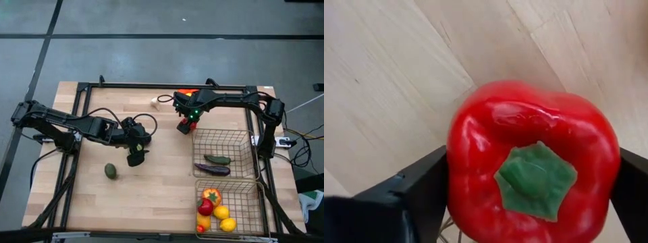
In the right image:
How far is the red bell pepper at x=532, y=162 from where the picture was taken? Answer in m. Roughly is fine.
around 0.08 m
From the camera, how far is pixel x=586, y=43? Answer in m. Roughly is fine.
around 0.13 m
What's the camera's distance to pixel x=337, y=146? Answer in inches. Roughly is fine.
around 7 in
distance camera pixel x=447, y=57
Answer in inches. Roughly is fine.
around 6 in
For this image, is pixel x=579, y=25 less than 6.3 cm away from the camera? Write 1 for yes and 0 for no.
0
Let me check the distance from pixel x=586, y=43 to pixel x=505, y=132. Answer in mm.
around 92 mm
